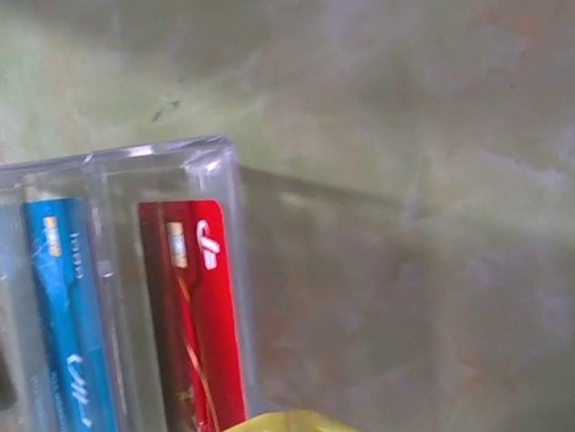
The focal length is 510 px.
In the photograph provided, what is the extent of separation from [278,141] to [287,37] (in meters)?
0.03

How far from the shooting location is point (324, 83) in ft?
0.53

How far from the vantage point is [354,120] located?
16.2cm

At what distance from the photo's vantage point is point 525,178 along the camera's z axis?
161 millimetres

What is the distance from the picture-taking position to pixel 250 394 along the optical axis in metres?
0.16

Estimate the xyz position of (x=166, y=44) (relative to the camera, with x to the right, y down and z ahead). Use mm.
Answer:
(-38, -54, 162)

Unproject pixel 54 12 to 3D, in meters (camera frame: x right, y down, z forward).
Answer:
(-0.074, -0.064, 0.163)

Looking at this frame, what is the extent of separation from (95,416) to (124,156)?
8.0cm

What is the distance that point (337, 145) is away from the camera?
0.16 metres

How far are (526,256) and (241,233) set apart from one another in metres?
0.09

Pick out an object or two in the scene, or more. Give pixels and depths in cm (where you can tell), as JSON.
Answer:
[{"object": "red credit card", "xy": [199, 315]}, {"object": "blue credit card", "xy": [73, 341], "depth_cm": 14.9}]

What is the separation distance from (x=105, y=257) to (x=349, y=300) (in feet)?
0.26

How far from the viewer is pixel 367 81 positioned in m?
0.16

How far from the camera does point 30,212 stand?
15.1 centimetres

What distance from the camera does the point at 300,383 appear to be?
170 millimetres
